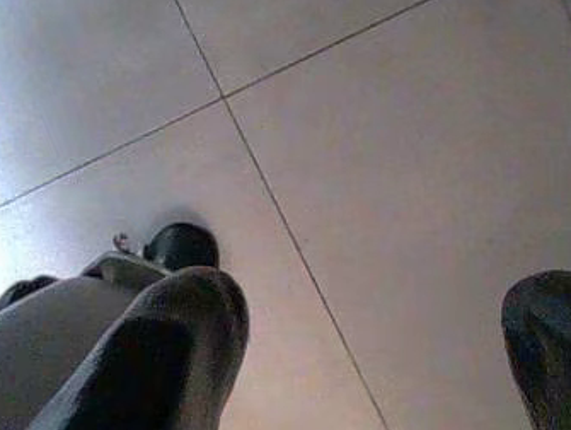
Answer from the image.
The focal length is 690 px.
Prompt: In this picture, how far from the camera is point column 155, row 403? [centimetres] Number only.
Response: 6.6

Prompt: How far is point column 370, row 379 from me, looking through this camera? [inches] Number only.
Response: 25.9

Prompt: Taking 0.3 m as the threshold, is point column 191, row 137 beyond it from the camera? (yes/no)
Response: Yes.

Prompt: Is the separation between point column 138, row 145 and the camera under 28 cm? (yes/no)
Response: No.

